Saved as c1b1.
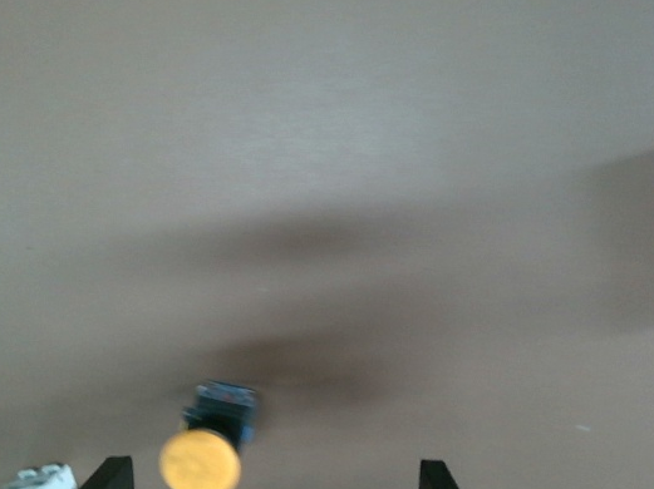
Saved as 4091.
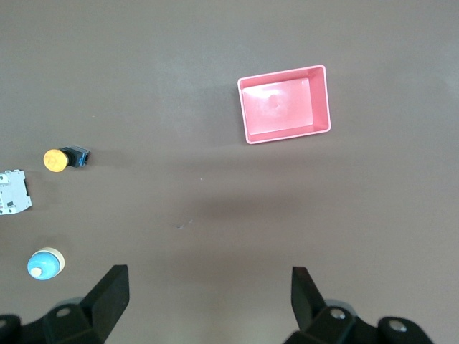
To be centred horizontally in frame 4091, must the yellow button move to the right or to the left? right
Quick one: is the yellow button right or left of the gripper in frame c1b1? left
